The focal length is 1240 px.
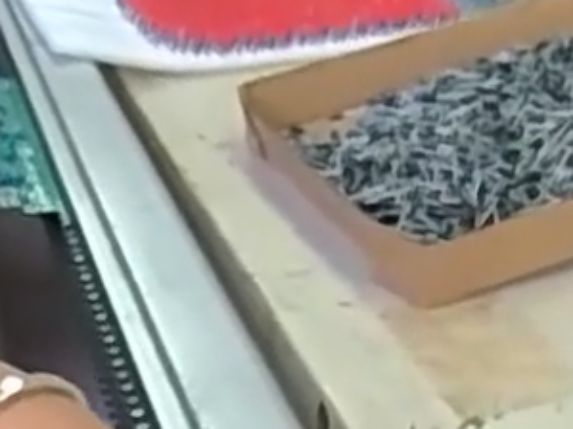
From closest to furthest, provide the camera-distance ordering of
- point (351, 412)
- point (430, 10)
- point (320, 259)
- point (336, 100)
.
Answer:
1. point (351, 412)
2. point (320, 259)
3. point (336, 100)
4. point (430, 10)

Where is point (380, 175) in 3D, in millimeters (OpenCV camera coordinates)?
(50, -21, 650)

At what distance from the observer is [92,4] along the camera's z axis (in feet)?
3.288

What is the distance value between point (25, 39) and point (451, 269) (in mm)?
447

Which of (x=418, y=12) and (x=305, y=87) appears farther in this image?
(x=418, y=12)

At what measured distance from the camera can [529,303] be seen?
57.1cm

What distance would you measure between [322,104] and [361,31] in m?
0.182

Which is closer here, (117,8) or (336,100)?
(336,100)

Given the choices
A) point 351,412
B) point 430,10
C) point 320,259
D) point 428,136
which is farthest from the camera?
point 430,10

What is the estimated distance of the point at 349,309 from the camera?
1.887 feet

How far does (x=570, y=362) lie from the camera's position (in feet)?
1.725

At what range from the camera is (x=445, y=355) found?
0.535 m

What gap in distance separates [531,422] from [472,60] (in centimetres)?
33.0

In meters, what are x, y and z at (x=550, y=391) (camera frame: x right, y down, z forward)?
(0.109, 0.073, 0.506)

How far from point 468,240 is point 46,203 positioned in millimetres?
233

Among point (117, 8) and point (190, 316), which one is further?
point (117, 8)

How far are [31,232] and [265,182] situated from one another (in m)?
0.136

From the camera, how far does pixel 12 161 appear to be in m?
0.712

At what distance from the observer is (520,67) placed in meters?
0.739

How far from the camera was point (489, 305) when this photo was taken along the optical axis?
1.866 feet

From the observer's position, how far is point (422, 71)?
769mm

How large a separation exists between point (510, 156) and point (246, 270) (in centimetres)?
15.8

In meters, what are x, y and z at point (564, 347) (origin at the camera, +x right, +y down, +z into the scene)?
(0.122, 0.058, 0.537)
